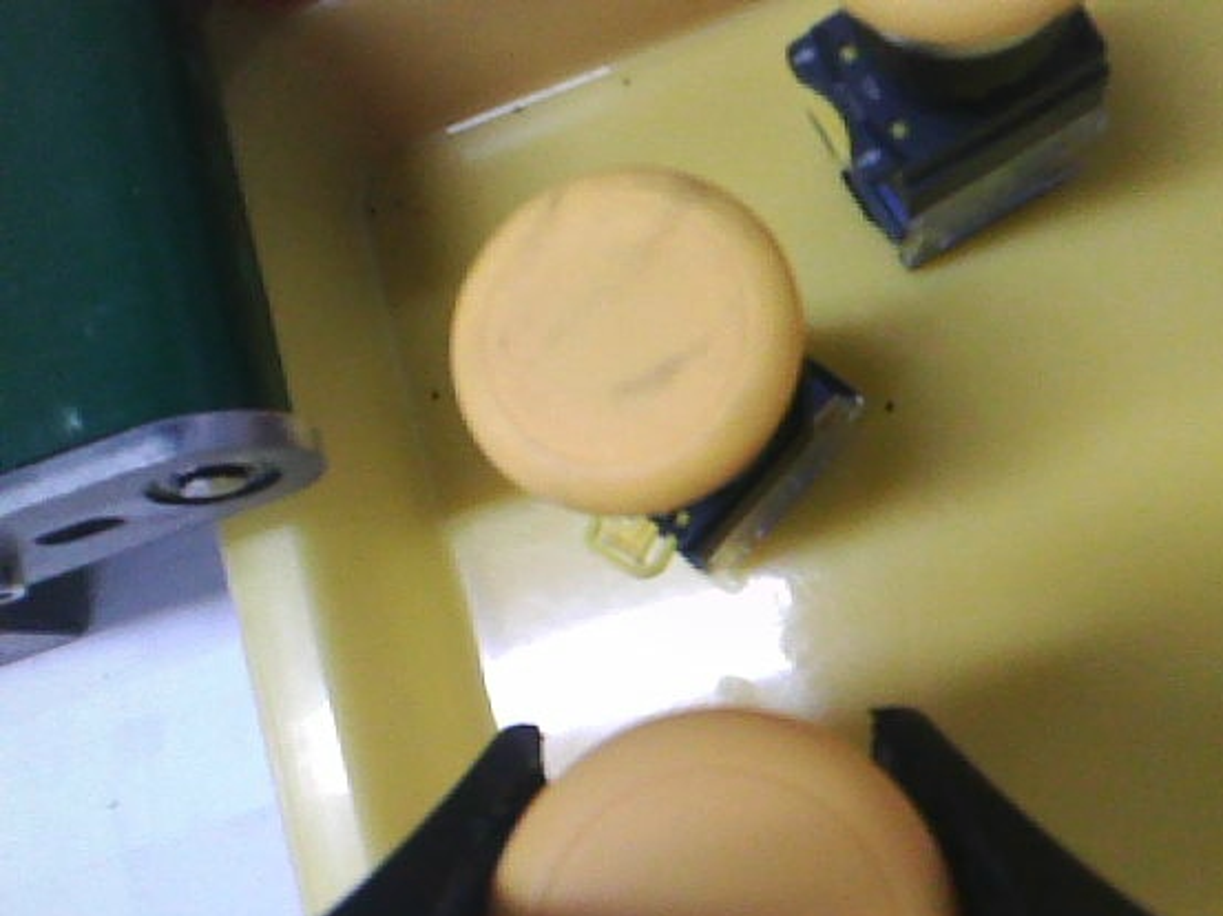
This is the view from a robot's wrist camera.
<question>Not the length, the width: how wide is the yellow button at <631, 330>?</question>
<answer>1.5 in</answer>
<question>What's the straight distance from the yellow tray at <1109, 532> over to the yellow button at <631, 330>?</question>
<answer>3.8 in</answer>
<question>Which object has the greater depth, the yellow tray or the yellow button at <631, 330>?</question>
<answer>The yellow tray</answer>
